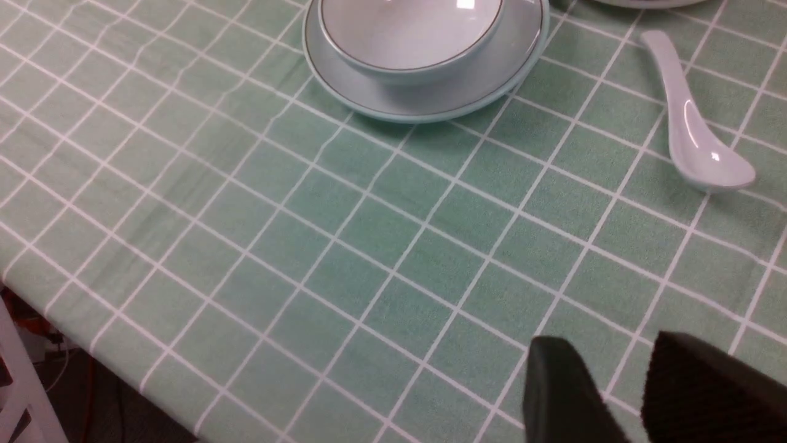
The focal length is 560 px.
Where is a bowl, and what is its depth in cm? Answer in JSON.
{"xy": [408, 40], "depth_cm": 42.4}
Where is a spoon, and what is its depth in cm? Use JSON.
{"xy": [717, 171], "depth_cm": 34.2}
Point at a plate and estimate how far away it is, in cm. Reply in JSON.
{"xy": [433, 102], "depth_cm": 39.2}
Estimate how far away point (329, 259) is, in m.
0.373
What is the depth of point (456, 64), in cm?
37.0
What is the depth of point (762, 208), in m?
0.350
